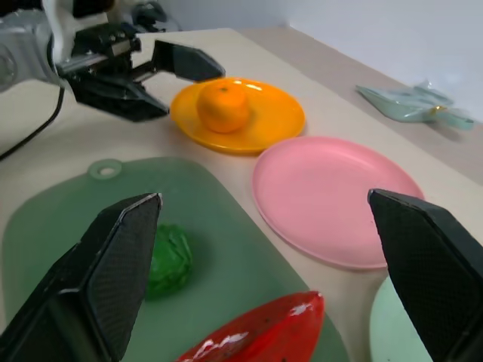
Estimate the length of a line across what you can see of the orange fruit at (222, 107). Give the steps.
True span ~ 7.1 cm
Edge pixels: (196, 107), (249, 107)
Span in the image = 249 - 196 = 53 px
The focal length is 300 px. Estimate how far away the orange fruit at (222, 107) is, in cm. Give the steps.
Distance = focal length * true span / span in the image = 300 * 7.1 / 53 = 40.2 cm
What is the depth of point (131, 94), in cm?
24.0
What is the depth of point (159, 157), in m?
0.365
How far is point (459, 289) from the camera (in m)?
0.060
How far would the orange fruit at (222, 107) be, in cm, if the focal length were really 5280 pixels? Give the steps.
Distance = focal length * true span / span in the image = 5280 * 7.1 / 53 = 707.3 cm
